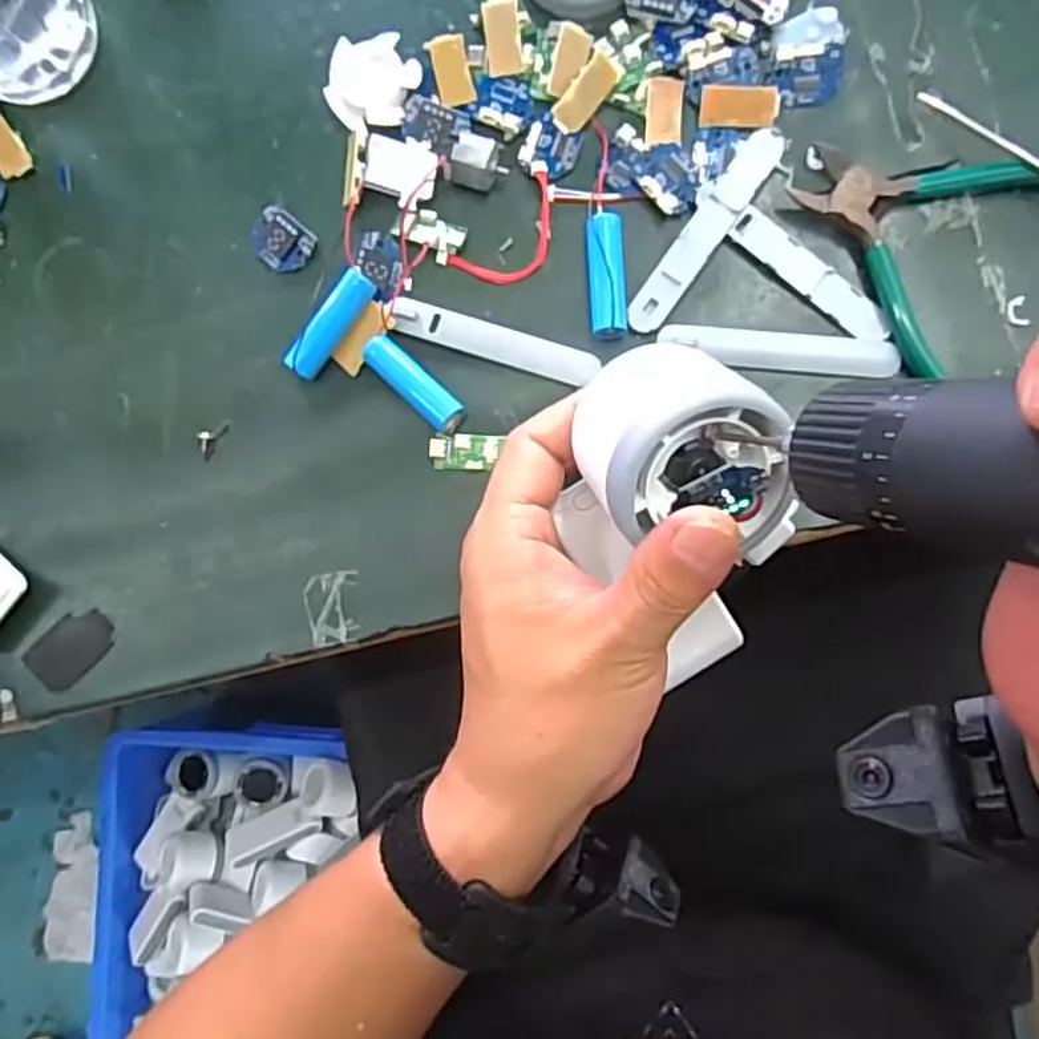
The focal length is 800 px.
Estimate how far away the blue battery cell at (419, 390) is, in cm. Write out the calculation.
Opposite edges: (368, 341), (457, 426)
Real size ≈ 5.1 cm
Apparent size = √((457 − 368)² + (426 − 341)²) = 123 px
Depth = focal length × real size / apparent size = 800 × 5.1 / 123 = 33.2 cm
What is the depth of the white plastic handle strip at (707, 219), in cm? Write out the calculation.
Opposite edges: (777, 130), (632, 330)
Real size ≈ 10.1 cm
Apparent size = √((777 − 632)² + (330 − 130)²) = 247 px
Depth = focal length × real size / apparent size = 800 × 10.1 / 247 = 32.7 cm
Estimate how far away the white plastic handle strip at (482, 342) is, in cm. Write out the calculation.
Opposite edges: (388, 310), (595, 375)
Real size ≈ 9.1 cm
Apparent size = √((595 − 388)² + (375 − 310)²) = 217 px
Depth = focal length × real size / apparent size = 800 × 9.1 / 217 = 33.5 cm
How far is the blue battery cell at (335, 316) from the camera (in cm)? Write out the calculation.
Opposite edges: (365, 276), (295, 373)
Real size ≈ 5.1 cm
Apparent size = √((365 − 295)² + (373 − 276)²) = 120 px
Depth = focal length × real size / apparent size = 800 × 5.1 / 120 = 34.0 cm
